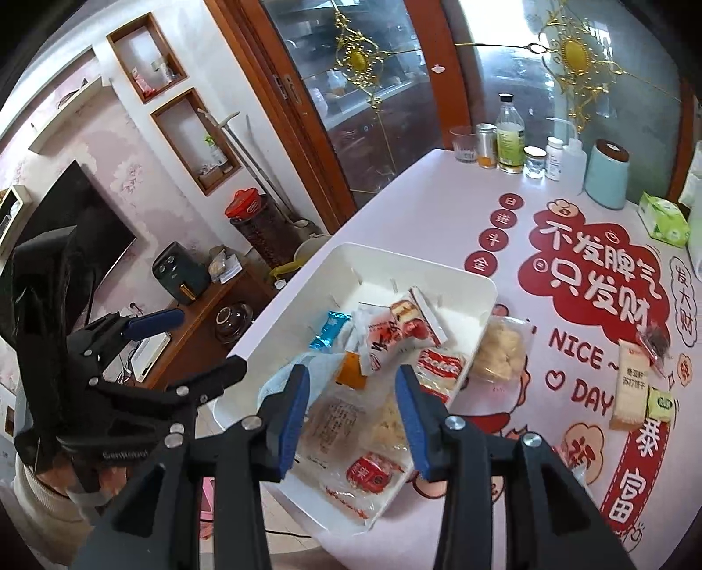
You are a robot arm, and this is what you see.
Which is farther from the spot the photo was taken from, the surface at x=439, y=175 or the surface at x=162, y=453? surface at x=439, y=175
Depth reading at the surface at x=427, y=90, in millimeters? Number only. 576
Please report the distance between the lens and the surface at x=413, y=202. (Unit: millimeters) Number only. 557
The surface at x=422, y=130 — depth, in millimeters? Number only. 711
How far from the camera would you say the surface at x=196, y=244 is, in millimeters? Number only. 1411
